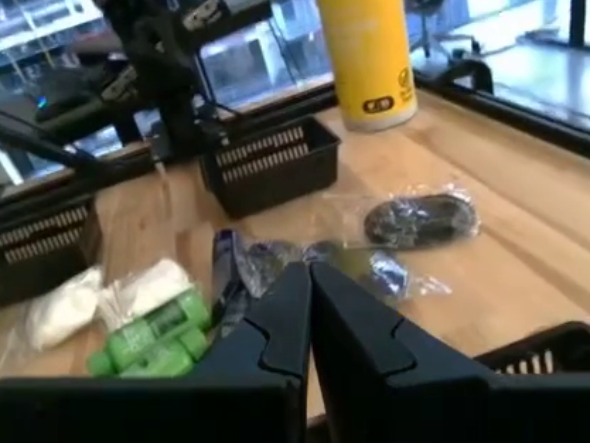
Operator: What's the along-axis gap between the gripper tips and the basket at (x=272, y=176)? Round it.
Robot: 0.38 metres
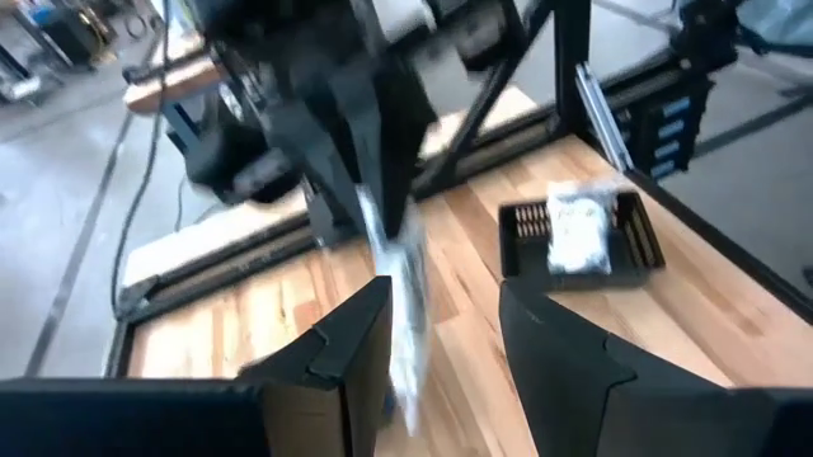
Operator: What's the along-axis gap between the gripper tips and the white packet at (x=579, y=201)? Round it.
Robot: 0.34 metres
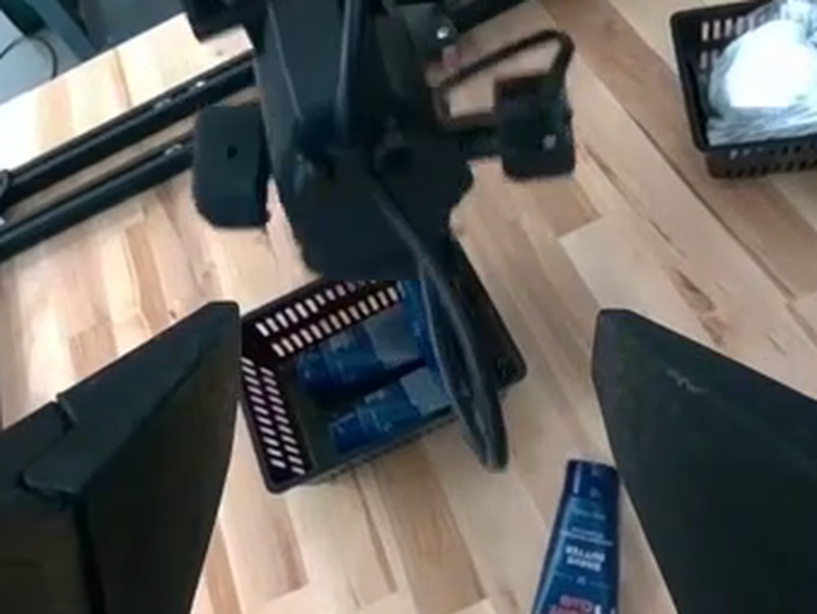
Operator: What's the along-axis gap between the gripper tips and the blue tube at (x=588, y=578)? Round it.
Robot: 0.21 metres
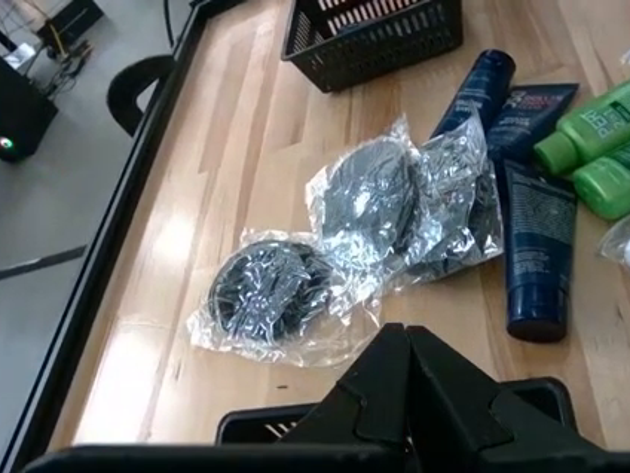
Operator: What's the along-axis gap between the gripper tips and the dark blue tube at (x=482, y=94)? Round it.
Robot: 0.24 metres
